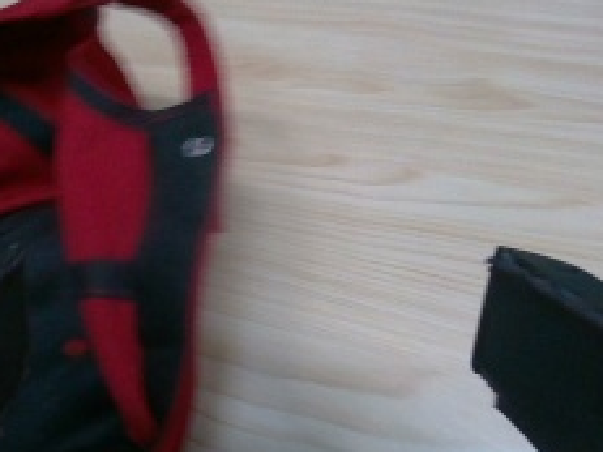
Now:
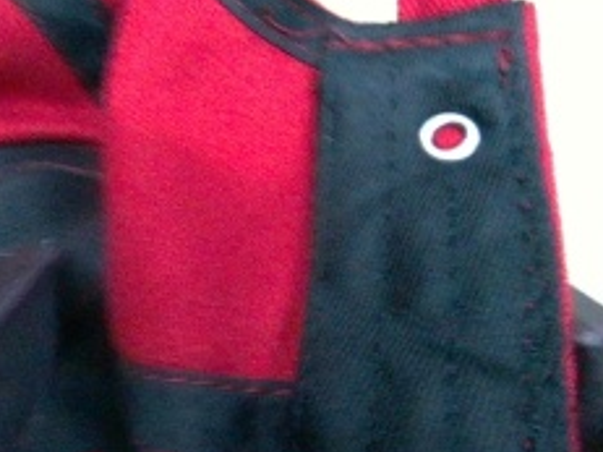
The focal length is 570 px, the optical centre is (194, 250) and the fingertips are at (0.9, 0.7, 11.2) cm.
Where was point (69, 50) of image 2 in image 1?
[43, 151]
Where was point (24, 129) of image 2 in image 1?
[31, 198]
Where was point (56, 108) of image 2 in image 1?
[44, 186]
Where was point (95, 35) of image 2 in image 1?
[54, 141]
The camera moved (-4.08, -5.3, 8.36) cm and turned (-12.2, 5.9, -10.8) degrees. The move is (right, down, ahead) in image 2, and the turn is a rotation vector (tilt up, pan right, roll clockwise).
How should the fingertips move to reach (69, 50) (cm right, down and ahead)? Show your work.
In image 1: (43, 151)
Lens distortion: small
Corrected for the turn = (43, 151) rotated by (12.2, -5.9, 10.8) degrees = (1, -22)
Shift in y = -22 - 50 = -72 px
Pixels from centre = -22 - 250 = -272 px
Depth = (focal length × move down - pixels from centre × move ahead) / shift = (570 × (-5.3) - (-272) × 8.36) / (-72) = (-3021 - (-2273.92)) / (-72) = -747.08 / (-72) = 10.4 cm
Right of the camera = (x - centre x) × depth / focal length = (69 - 194) × 10.4 / 570 = -2.3 cm
Down from the camera = (y - centre y) × depth / focal length = (50 - 250) × 10.4 / 570 = -3.6 cm
From the fingertips = (right, down, depth) - fingertips = (-2.3, -3.6, 10.4) - (0.9, 0.7, 11.2) = (-3.2, -4.3, -0.8) cm
Is that point where the fingertips would close? no
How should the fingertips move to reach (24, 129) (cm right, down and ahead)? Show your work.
In image 1: (31, 198)
Lens distortion: small
Corrected for the turn = (31, 198) rotated by (12.2, -5.9, 10.8) degrees = (-19, 29)
Shift in y = 29 - 129 = -100 px
Pixels from centre = 29 - 250 = -221 px
Depth = (focal length × move down - pixels from centre × move ahead) / shift = (570 × (-5.3) - (-221) × 8.36) / (-100) = (-3021 - (-1847.56)) / (-100) = -1173.44 / (-100) = 11.7 cm
Right of the camera = (x - centre x) × depth / focal length = (24 - 194) × 11.7 / 570 = -3.5 cm
Down from the camera = (y - centre y) × depth / focal length = (129 - 250) × 11.7 / 570 = -2.5 cm
From the fingertips = (right, down, depth) - fingertips = (-3.5, -2.5, 11.7) - (0.9, 0.7, 11.2) = (-4.4, -3.2, 0.5) cm
Is that point where the fingertips would close? no
